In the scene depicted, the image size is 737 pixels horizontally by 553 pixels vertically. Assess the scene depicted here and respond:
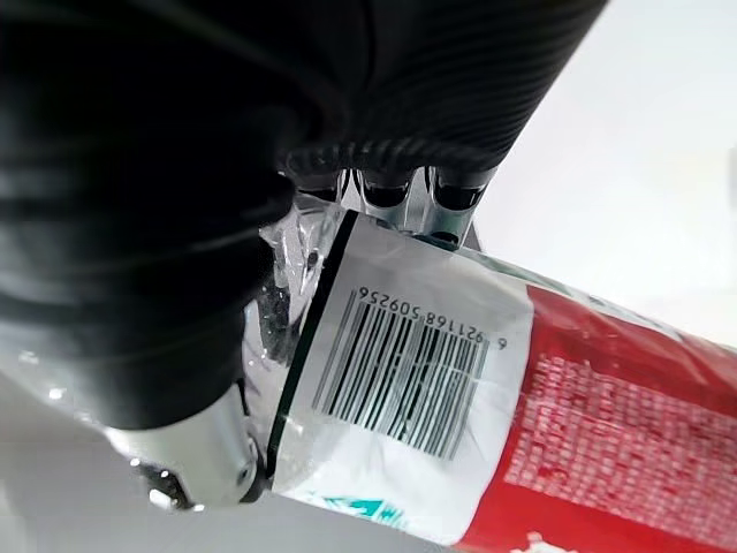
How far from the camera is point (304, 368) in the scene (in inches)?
3.24

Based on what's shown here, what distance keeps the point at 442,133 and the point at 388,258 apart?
33mm

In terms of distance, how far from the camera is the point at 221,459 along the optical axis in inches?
2.75

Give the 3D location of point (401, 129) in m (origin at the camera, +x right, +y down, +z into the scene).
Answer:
(0.008, -0.030, 0.064)

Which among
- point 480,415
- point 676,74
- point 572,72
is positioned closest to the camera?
point 480,415

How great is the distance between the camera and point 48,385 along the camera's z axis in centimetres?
6.0

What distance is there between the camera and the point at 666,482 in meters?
0.079

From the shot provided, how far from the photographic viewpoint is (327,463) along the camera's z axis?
83 mm

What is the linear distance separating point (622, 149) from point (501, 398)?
0.704 ft

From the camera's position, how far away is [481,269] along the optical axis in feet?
0.306

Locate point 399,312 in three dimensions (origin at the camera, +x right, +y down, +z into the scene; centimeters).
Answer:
(1.0, 0.5, 8.5)

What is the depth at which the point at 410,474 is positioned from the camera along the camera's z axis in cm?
8.2

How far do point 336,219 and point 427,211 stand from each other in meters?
0.041

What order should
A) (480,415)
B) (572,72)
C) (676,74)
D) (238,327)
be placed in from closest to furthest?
(238,327)
(480,415)
(676,74)
(572,72)

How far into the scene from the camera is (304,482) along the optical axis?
83 mm

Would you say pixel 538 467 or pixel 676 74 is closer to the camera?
pixel 538 467

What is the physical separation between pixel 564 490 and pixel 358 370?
0.179ft

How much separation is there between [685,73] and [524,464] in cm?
21.3

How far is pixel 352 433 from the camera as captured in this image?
0.269 ft

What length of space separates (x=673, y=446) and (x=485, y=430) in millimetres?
44

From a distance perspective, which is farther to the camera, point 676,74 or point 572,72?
point 572,72

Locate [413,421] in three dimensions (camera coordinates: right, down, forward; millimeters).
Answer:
(13, 30, 81)

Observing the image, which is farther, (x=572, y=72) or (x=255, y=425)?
(x=572, y=72)
